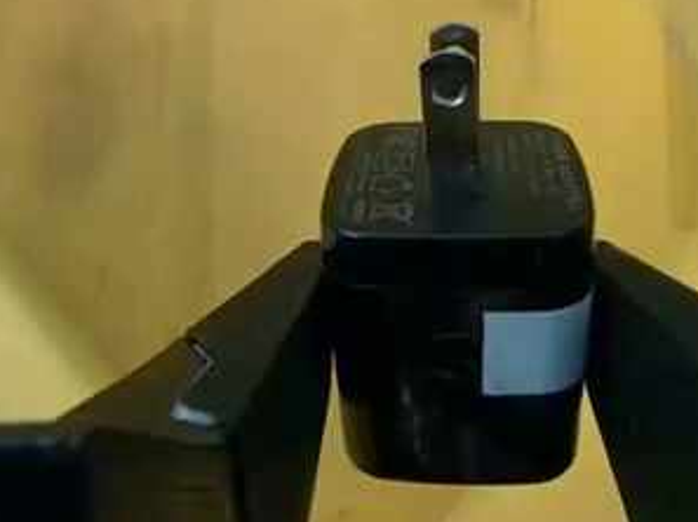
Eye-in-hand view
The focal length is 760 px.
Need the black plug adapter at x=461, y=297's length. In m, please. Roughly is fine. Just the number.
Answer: 0.06
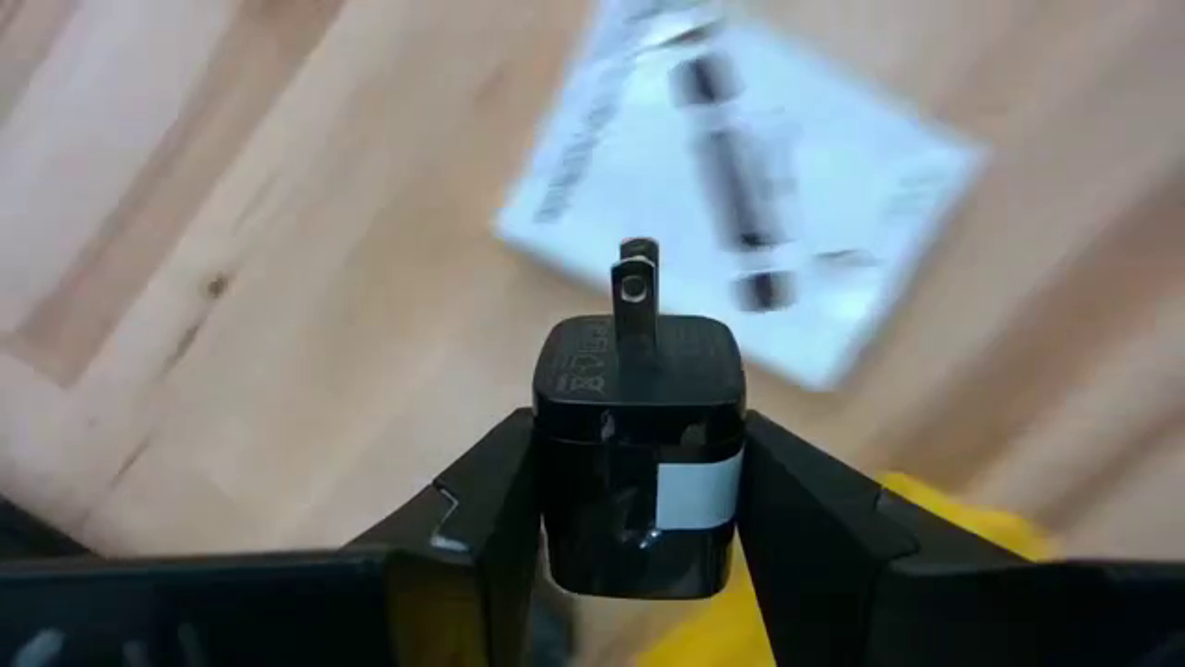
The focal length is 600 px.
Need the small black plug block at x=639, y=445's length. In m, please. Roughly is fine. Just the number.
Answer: 0.06
